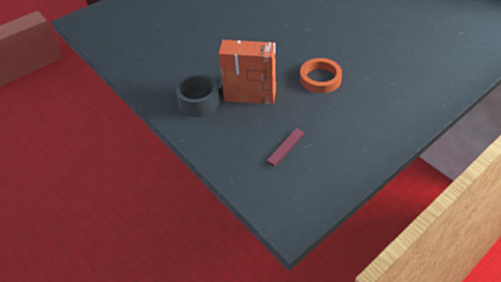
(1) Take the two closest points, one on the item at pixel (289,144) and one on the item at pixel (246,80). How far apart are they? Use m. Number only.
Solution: 0.098
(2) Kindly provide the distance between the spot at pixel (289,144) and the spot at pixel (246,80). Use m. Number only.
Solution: 0.175
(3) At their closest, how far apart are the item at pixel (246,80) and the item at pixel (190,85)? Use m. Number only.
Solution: 0.012
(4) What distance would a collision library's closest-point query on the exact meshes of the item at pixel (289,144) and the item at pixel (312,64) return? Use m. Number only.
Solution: 0.131
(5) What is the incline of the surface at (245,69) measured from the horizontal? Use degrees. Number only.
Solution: 90
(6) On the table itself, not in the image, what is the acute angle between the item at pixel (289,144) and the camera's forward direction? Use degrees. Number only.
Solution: 41
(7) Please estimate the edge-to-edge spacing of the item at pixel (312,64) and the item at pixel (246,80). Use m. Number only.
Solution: 0.067
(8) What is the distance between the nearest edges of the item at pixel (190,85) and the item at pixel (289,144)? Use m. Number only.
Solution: 0.188
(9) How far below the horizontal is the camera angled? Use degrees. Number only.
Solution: 50
